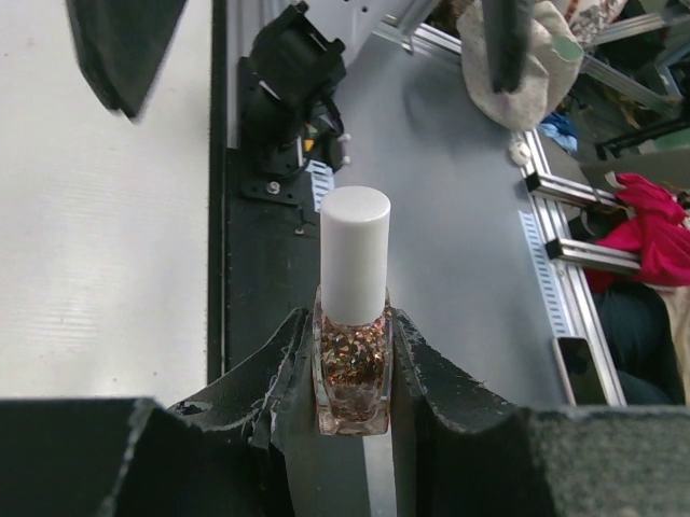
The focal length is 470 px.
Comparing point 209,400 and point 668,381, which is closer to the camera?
point 209,400

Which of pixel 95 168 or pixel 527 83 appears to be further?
pixel 527 83

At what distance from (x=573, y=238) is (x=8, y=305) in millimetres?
767

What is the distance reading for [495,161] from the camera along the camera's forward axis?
0.762 meters

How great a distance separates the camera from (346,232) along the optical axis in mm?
101

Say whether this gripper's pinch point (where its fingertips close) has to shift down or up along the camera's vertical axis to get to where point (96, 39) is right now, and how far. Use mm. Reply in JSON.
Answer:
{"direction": "up", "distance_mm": 65}

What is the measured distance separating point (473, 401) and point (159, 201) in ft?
1.386

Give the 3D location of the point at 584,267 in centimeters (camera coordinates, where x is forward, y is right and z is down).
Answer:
(75.9, 39.7, 1.5)

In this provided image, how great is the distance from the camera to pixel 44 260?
377mm

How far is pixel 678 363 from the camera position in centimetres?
82.6

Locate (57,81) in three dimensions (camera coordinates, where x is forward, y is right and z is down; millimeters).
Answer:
(445, -269, -166)

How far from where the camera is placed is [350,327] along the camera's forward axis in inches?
4.56

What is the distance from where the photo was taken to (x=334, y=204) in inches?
4.03

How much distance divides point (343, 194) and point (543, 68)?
0.756 m

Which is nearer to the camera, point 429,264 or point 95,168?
point 95,168

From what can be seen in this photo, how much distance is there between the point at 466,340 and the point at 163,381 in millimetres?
349

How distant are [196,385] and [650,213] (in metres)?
0.810

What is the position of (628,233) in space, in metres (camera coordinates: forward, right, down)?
(0.821, 0.510, -0.046)

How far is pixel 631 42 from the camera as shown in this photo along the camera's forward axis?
117.83 inches

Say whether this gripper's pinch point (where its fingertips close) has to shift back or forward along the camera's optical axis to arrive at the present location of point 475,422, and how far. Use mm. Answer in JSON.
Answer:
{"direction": "back", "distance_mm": 83}

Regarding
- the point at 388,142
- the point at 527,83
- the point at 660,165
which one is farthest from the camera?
the point at 660,165

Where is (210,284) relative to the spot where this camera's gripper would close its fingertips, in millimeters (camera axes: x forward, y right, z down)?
(286, -127, 5)

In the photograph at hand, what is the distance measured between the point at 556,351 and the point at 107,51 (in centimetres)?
65.7

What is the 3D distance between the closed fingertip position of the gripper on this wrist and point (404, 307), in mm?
400

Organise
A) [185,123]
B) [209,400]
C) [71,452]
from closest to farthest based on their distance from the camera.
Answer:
[71,452]
[209,400]
[185,123]

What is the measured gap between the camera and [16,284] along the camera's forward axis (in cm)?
36.0

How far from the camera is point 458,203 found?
0.671 m
